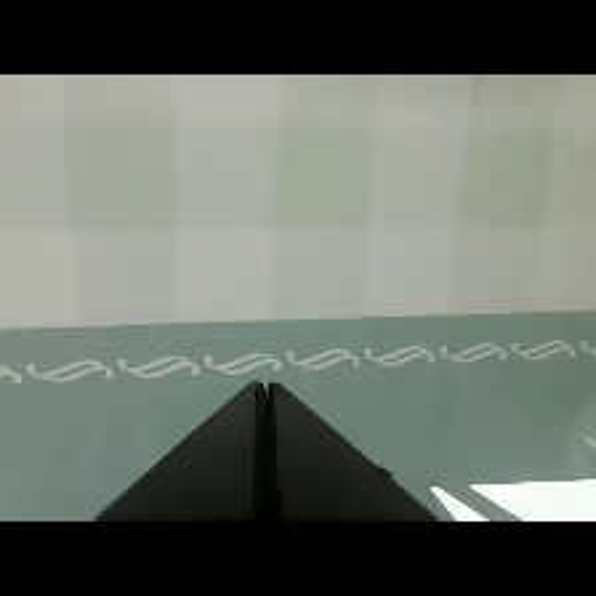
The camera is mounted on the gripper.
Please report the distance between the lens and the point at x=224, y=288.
257 mm.
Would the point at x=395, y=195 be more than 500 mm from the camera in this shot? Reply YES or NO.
NO.
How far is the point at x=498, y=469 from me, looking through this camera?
304 mm.
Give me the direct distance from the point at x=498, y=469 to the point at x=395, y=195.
142 mm.
